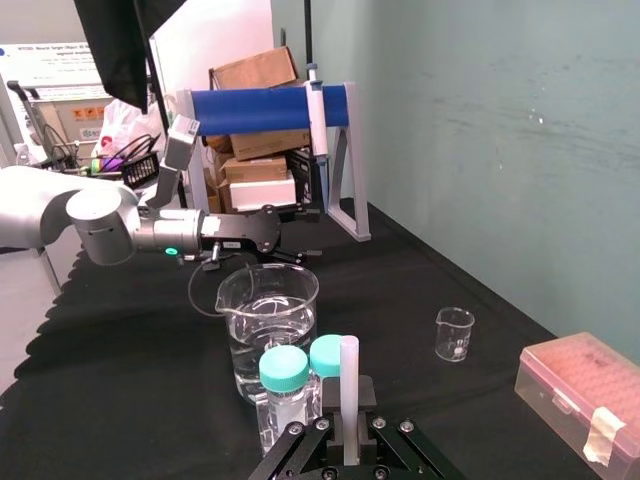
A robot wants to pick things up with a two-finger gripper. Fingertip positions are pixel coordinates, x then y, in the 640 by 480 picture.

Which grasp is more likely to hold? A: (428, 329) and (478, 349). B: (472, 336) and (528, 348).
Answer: A

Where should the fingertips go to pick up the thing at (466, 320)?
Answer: [[425, 333], [479, 344]]

